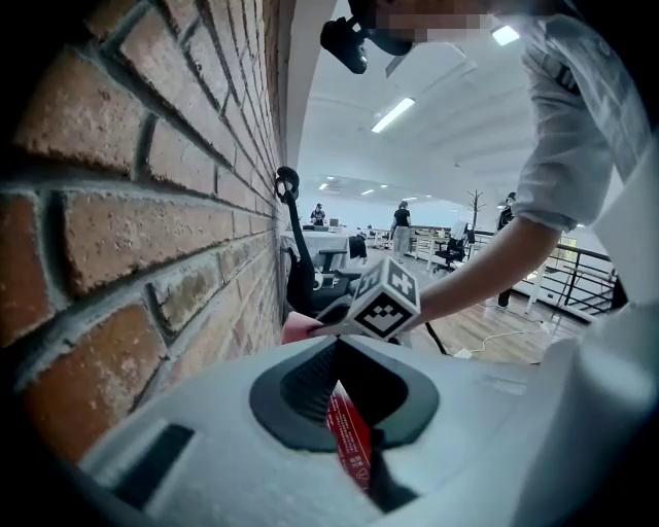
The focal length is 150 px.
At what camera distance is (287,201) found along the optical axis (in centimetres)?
67.1

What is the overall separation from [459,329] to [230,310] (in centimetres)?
200.1

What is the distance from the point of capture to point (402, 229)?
3824mm

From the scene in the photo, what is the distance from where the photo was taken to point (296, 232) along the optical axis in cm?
72.6

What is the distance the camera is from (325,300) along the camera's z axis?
0.93 metres

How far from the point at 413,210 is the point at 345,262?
4449mm

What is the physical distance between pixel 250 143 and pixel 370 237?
4842 millimetres

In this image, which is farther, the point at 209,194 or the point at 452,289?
the point at 452,289

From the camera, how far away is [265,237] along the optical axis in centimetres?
54.1

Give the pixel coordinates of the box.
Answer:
[349, 437]

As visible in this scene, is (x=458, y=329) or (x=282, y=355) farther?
(x=458, y=329)

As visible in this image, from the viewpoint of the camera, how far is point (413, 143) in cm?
313.6

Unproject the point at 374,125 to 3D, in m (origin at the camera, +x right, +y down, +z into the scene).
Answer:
(0.831, -2.966, 2.559)

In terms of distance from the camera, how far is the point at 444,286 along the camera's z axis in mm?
212

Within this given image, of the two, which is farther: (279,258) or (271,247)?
(279,258)

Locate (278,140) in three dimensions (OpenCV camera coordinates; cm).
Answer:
(-34.4, -76.5, 76.7)

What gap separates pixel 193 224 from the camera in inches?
4.83

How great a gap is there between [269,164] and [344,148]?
3568mm
